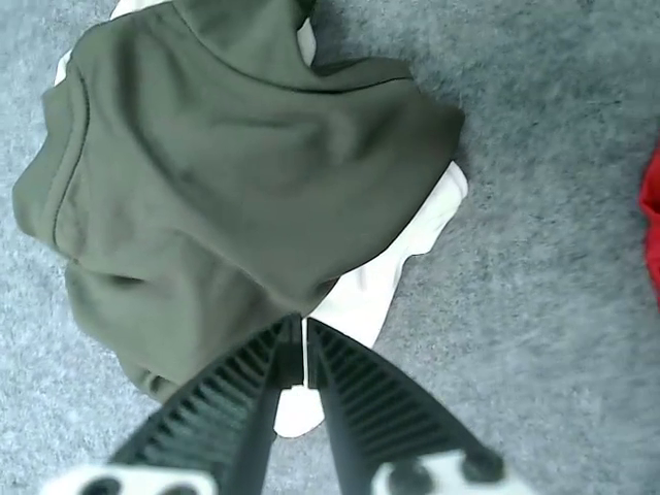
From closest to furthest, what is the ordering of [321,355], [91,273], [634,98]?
[321,355]
[634,98]
[91,273]

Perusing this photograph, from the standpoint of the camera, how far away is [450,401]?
0.834ft

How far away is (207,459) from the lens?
3.09 inches

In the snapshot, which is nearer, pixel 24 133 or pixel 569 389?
pixel 569 389

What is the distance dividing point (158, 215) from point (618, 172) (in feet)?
0.69

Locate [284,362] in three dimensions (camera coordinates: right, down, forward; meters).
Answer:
(-0.011, 0.029, 0.117)

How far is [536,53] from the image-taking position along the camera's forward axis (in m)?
0.22

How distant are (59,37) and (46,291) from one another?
0.516 feet

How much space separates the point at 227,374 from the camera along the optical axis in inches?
4.04

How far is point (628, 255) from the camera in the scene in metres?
0.23

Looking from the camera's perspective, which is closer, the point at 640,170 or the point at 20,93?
the point at 640,170

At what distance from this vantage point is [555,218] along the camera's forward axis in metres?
0.23

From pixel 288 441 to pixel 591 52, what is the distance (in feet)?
0.86

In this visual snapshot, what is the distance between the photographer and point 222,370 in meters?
0.10

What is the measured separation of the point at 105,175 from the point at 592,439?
0.873 ft

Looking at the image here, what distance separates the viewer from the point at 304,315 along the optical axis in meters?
0.21

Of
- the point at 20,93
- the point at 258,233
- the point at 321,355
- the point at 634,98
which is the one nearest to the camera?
the point at 321,355

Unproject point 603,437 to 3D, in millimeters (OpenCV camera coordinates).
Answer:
(141, 97, 238)

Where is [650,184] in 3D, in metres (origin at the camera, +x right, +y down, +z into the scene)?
(0.148, -0.029, 0.215)

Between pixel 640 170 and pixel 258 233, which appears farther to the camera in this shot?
pixel 640 170

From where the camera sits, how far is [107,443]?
31.1 cm

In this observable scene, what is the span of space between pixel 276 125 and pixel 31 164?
0.11 metres

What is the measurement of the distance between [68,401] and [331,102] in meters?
0.27
